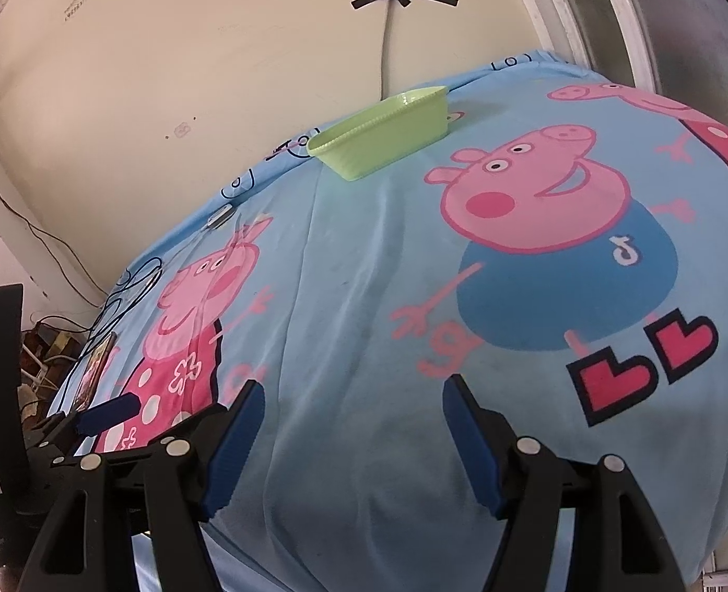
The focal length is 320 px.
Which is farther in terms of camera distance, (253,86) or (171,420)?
(253,86)

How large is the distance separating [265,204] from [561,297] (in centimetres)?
43.6

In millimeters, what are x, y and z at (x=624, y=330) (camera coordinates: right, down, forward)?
(111, 14, 102)

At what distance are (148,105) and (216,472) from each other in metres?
0.722

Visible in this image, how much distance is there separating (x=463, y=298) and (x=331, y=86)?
533 millimetres

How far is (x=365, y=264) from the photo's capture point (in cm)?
21.0

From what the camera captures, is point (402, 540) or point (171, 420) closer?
point (402, 540)

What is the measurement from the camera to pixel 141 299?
47.9 centimetres

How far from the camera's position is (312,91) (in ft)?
1.658

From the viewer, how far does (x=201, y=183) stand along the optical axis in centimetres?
59.3

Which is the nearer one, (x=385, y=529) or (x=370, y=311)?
(x=385, y=529)

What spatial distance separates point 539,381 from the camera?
110 mm

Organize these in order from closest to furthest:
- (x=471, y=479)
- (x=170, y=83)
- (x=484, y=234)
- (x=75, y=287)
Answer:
(x=471, y=479) → (x=484, y=234) → (x=170, y=83) → (x=75, y=287)

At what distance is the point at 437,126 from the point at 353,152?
9.8 centimetres

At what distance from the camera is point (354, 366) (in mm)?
156

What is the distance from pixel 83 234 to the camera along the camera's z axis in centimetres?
60.9

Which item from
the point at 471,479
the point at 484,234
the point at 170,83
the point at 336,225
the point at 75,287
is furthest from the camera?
the point at 75,287

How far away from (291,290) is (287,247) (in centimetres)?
7.3

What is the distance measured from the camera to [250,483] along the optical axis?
130mm

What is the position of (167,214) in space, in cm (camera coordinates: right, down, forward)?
(-45.2, -19.2, 62.3)

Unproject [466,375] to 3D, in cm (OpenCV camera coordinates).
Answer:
(4.3, 3.3, 12.7)

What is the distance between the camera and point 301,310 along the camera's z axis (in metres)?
0.208

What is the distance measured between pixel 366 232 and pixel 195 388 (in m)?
0.173
